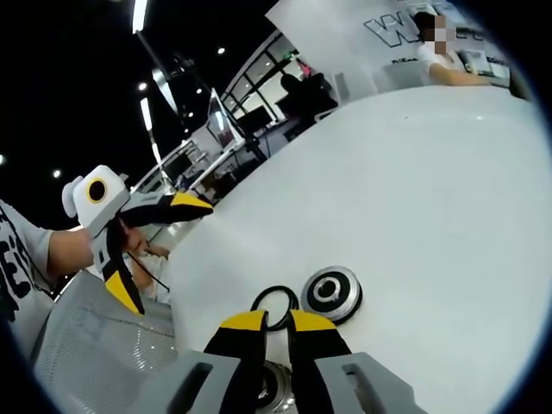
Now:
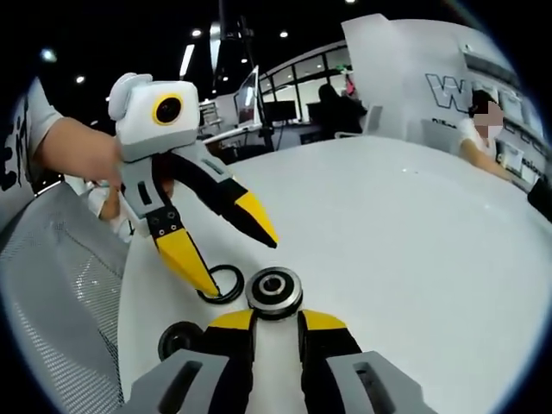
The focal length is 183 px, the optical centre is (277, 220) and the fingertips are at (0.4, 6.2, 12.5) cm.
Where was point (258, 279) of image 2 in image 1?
[310, 288]
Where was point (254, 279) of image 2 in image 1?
[306, 289]
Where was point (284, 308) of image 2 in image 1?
[349, 309]
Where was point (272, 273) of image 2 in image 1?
[323, 277]
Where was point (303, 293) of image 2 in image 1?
[360, 287]
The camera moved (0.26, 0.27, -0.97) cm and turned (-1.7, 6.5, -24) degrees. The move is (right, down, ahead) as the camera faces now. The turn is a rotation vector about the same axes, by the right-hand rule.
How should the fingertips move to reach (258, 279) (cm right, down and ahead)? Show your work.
Match in image 1: (310, 288)
Lens distortion: small
With the camera's turn undone = (310, 288) rotated by (1.7, -6.5, 24) degrees = (261, 285)
Parallax in y = 285 - 279 = 6 px, too small to triangulate
Estimated depth ≈ 13.6 cm
Right of the camera = (x - centre x) * depth / focal length = (258 - 277) * 13.6 / 183 = -1.4 cm
Down from the camera = (y - centre y) * depth / focal length = (279 - 220) * 13.6 / 183 = 4.4 cm
Offset = (right, down, depth) - fingertips = (-1.4, 4.4, 13.6) - (0.4, 6.2, 12.5) = (-1.8, -1.8, 1.1) cm
Would closing now pinch that exact spot? maybe
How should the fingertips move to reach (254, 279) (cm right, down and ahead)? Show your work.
Match in image 1: (306, 289)
Lens distortion: small
With the camera's turn undone = (306, 289) rotated by (1.7, -6.5, 24) degrees = (256, 284)
Parallax in y = 284 - 279 = 5 px, too small to triangulate
Estimated depth ≈ 13.7 cm
Right of the camera ≈ -1.8 cm
Down from the camera ≈ 4.6 cm
Offset = (right, down, depth) - fingertips = (-1.8, 4.6, 13.7) - (0.4, 6.2, 12.5) = (-2.2, -1.6, 1.2) cm
Would closing now pinch that exact spot? maybe
